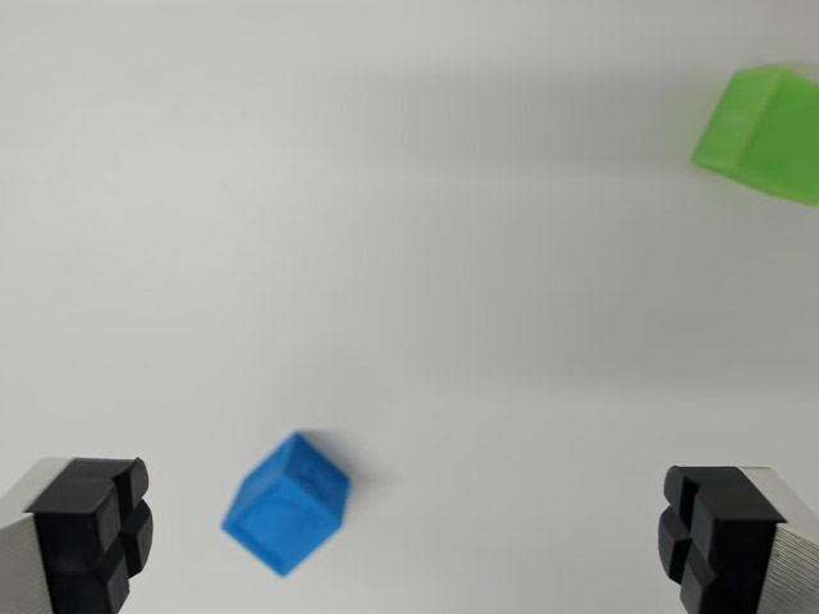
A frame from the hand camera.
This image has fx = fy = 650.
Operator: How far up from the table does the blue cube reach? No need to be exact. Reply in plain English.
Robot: In this pose, the height of the blue cube is 51 mm.
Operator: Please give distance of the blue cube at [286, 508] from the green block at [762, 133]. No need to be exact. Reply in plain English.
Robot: A string stretched from the blue cube at [286, 508] to the green block at [762, 133] would measure 342 mm.
